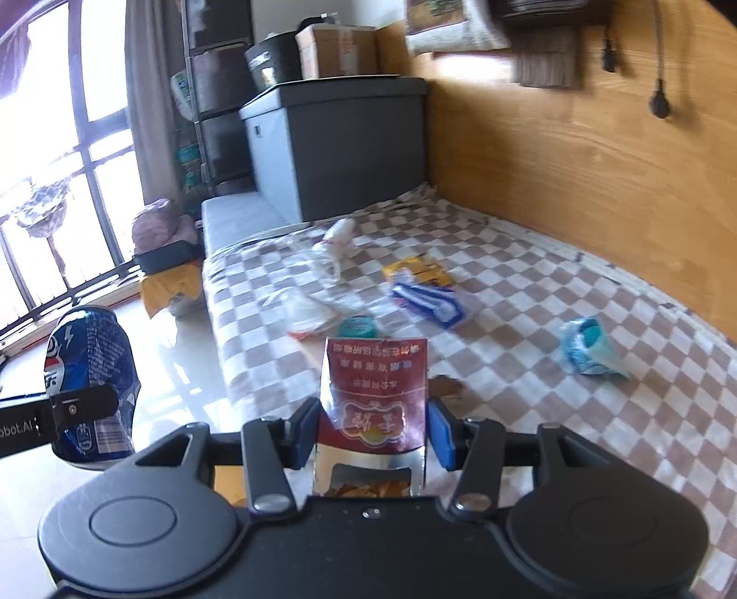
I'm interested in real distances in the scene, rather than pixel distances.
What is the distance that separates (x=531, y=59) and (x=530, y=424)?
0.570 metres

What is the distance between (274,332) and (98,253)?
6.705 feet

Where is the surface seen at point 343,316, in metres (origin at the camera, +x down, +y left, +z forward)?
(-0.006, 0.045, 0.457)

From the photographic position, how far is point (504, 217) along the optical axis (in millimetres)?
683

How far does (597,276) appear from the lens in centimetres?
49.4

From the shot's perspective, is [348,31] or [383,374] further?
[348,31]

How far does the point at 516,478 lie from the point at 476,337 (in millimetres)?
211

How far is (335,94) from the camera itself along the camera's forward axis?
2.031 feet

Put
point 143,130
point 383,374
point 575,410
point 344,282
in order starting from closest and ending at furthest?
point 383,374
point 575,410
point 344,282
point 143,130

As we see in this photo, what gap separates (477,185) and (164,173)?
1.662 meters

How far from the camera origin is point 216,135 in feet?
3.728

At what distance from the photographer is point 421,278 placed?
0.527 m

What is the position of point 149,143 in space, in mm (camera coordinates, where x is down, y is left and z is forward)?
(-960, 1236, 1370)

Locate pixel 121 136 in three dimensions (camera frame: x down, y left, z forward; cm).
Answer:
(-105.6, 146.7, 134.1)

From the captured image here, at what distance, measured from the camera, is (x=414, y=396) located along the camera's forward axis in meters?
0.141

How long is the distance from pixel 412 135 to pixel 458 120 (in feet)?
0.437

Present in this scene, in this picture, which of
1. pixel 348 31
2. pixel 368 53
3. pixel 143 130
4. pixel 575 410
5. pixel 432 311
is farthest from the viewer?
pixel 143 130

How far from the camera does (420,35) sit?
1.735ft

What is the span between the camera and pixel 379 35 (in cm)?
76.1

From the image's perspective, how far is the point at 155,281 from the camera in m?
1.341

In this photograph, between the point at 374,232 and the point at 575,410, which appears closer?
the point at 575,410

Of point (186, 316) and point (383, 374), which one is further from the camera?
point (186, 316)

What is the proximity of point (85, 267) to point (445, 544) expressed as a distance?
2474 millimetres
